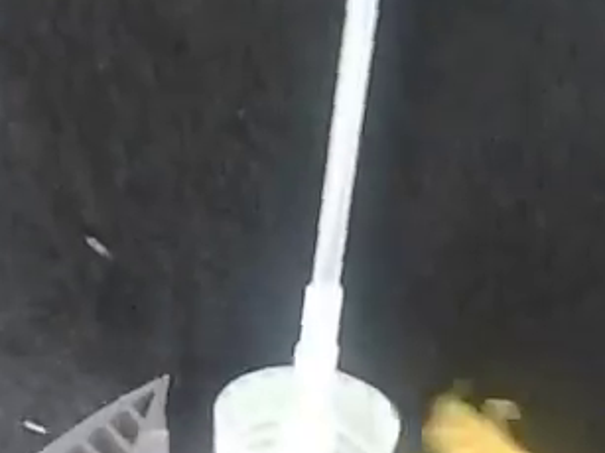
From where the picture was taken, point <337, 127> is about 11.8 centimeters away.
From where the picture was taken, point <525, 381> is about 12.8 centimeters away.
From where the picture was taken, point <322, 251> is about 12.2 centimeters away.
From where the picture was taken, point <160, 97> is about 11.7 centimeters away.
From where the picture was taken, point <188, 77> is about 11.6 centimeters away.
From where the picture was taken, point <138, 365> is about 12.6 centimeters away.
